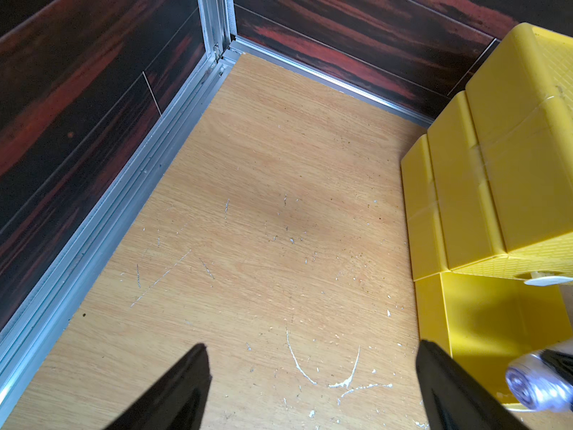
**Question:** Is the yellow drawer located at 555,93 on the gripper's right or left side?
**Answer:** Right

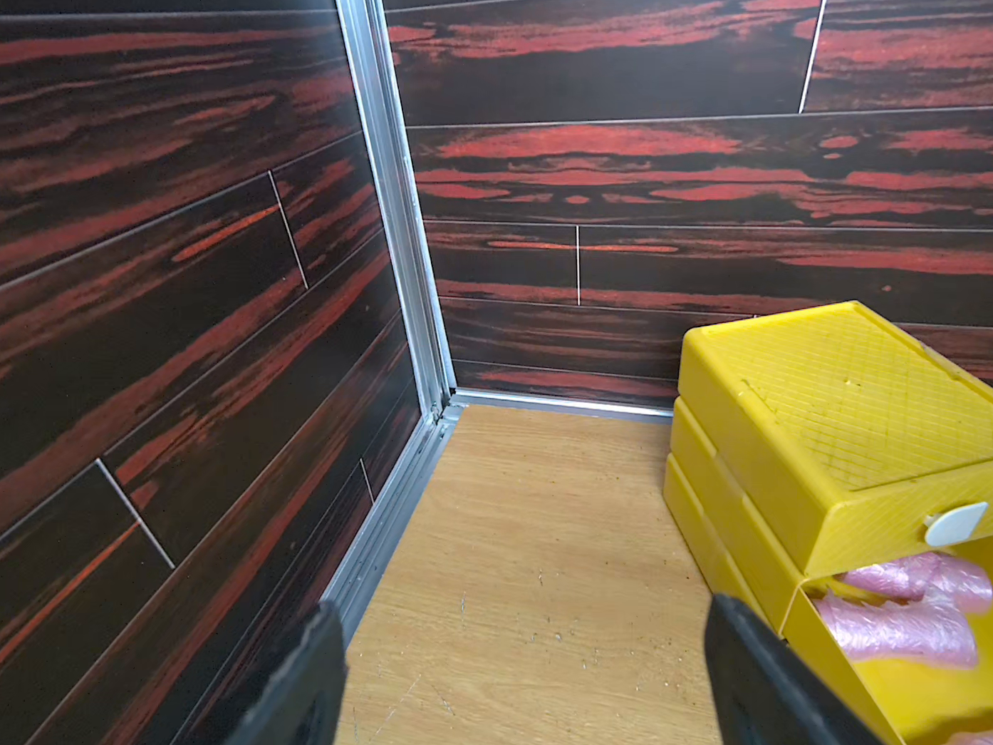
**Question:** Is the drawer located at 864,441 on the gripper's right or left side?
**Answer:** Right

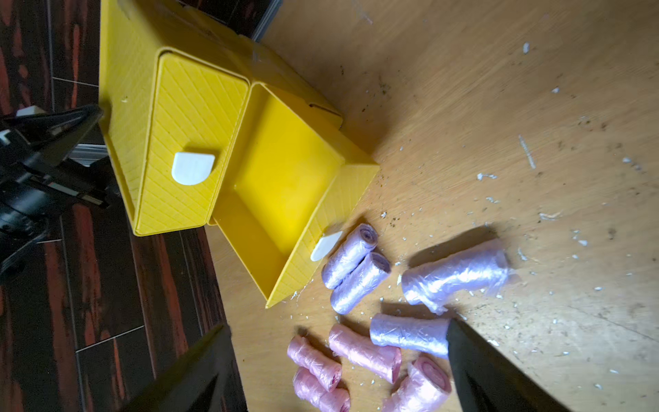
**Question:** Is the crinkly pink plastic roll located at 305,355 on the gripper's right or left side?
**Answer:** Left

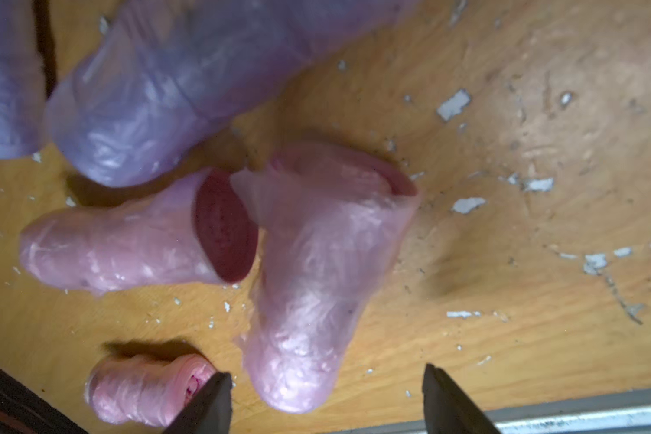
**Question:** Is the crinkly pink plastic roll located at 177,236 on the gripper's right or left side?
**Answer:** Left

